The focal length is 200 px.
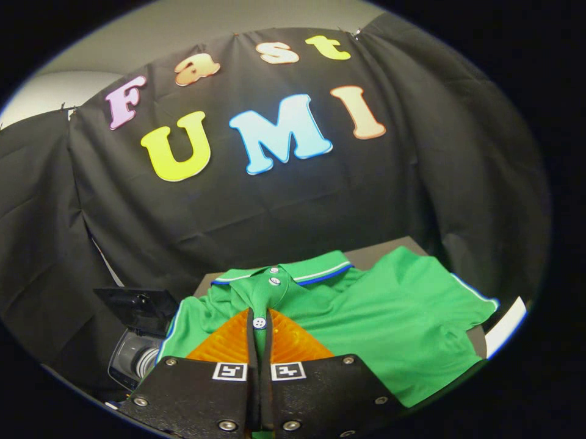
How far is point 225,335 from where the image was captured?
94 millimetres

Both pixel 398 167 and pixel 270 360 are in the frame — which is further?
pixel 398 167

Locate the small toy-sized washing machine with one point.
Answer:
(137, 360)

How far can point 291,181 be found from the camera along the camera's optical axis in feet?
2.499

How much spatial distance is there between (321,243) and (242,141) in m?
0.581

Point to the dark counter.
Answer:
(377, 252)

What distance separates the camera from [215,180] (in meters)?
0.750

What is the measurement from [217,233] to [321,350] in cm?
78.2

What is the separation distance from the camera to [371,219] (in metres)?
0.810

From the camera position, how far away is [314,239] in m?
0.833

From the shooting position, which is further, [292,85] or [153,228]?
[153,228]

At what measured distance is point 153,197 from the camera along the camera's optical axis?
27.78 inches

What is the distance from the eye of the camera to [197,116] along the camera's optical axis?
66.9 centimetres

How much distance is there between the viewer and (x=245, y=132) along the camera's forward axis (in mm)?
700

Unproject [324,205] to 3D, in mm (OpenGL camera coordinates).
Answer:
(126, 66, -789)

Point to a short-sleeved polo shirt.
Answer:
(386, 310)

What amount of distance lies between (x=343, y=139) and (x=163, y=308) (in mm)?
848

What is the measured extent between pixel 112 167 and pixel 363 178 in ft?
3.625

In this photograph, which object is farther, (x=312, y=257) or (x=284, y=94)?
(x=312, y=257)

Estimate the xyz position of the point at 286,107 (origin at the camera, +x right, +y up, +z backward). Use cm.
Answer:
(-0.7, 50.2, -66.4)
